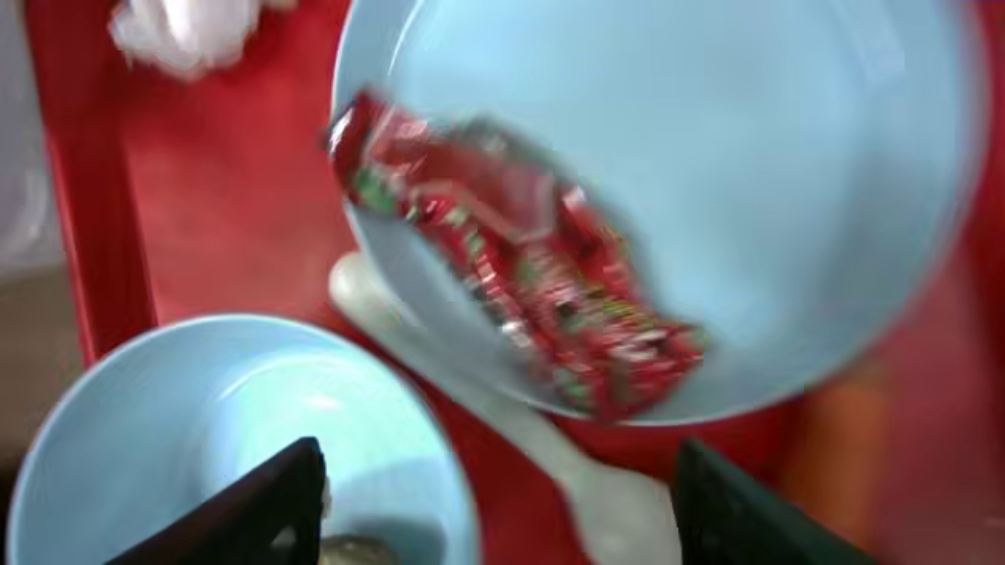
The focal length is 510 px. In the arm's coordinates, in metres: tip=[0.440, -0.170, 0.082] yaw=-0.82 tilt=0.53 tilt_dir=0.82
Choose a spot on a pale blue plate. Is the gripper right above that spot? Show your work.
Pale blue plate: at (738, 143)
Where the gripper would land: (509, 403)
Error right in the image: about 0.080 m
Error up in the image: about 0.091 m
Image right, in the arm's axes = (cos(yaw), sin(yaw)) = (cos(-0.82), sin(-0.82)) = (0.682, -0.731)
Image up, in the arm's axes = (-sin(yaw), cos(yaw)) = (0.731, 0.682)
Move = error right * image right + error up * image up = 0.080 * (0.682, -0.731) + 0.091 * (0.731, 0.682) = (0.121, 0.004) m
New position = tip + move = (0.440, -0.170) + (0.121, 0.004) = (0.561, -0.166) m
Distance to move = sqrt(0.121^2 + 0.004^2) = 0.121 m
Lined up (within 0.02 m)? 0.121 >= 0.02, so no
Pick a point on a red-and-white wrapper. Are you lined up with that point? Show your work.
Red-and-white wrapper: at (518, 259)
Where the gripper would land: (509, 403)
Error right in the image: about 0.003 m
Error up in the image: about 0.047 m
Image right, in the arm's axes = (cos(yaw), sin(yaw)) = (cos(-0.82), sin(-0.82)) = (0.682, -0.731)
Image up, in the arm's axes = (-sin(yaw), cos(yaw)) = (0.731, 0.682)
Move = error right * image right + error up * image up = 0.003 * (0.682, -0.731) + 0.047 * (0.731, 0.682) = (0.036, 0.030) m
New position = tip + move = (0.440, -0.170) + (0.036, 0.030) = (0.476, -0.140) m
Distance to move = sqrt(0.036^2 + 0.030^2) = 0.047 m
Lined up (within 0.02 m)? 0.047 >= 0.02, so no
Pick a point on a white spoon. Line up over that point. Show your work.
White spoon: at (581, 473)
Where the gripper would land: (509, 403)
Error right in the image: about 0.025 m
Error up in the image: about -0.026 m
Image right, in the arm's axes = (cos(yaw), sin(yaw)) = (cos(-0.82), sin(-0.82)) = (0.682, -0.731)
Image up, in the arm's axes = (-sin(yaw), cos(yaw)) = (0.731, 0.682)
Move = error right * image right + error up * image up = 0.025 * (0.682, -0.731) + (-0.026) * (0.731, 0.682) = (-0.002, -0.036) m
New position = tip + move = (0.440, -0.170) + (-0.002, -0.036) = (0.438, -0.206) m
Distance to move = sqrt((-0.002)^2 + (-0.036)^2) = 0.036 m
Lined up before the move (within 0.02 m)? 0.036 >= 0.02, so no
